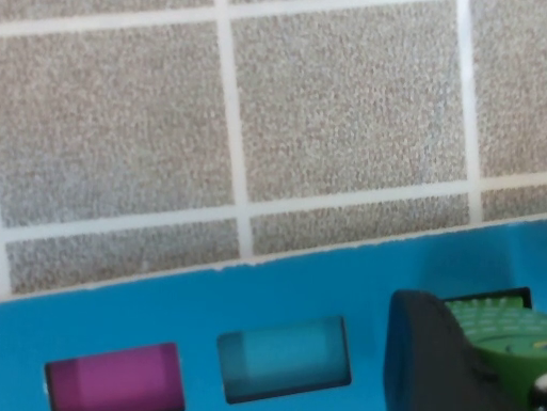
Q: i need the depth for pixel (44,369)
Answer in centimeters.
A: Roughly 12.4 centimeters.
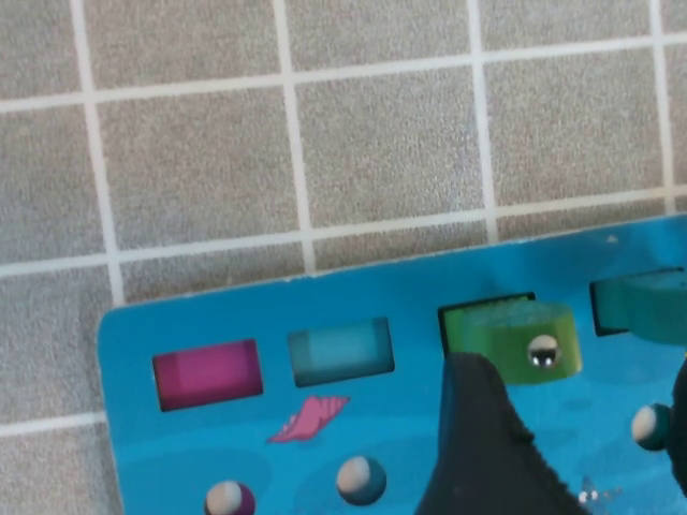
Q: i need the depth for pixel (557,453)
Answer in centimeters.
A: Roughly 17.0 centimeters.
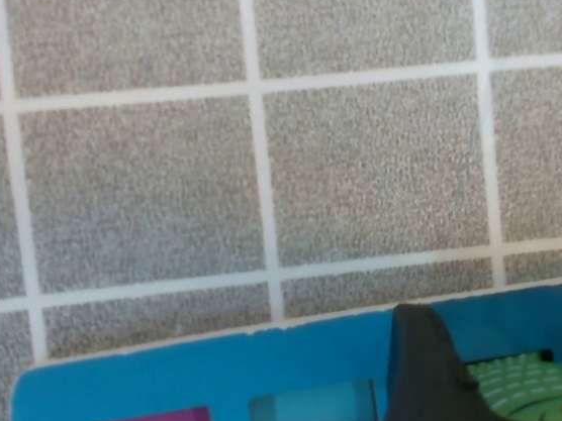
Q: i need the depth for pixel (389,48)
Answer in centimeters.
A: Roughly 13.1 centimeters.
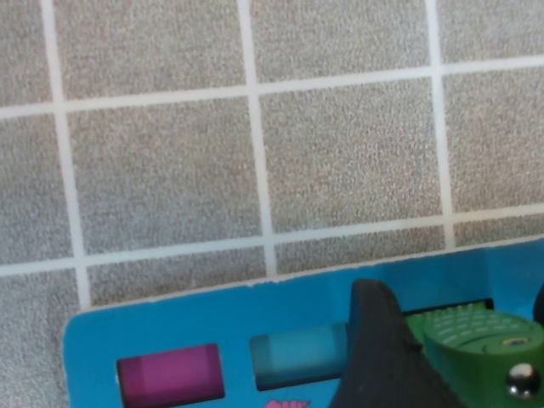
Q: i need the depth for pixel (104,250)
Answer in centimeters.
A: Roughly 13.4 centimeters.
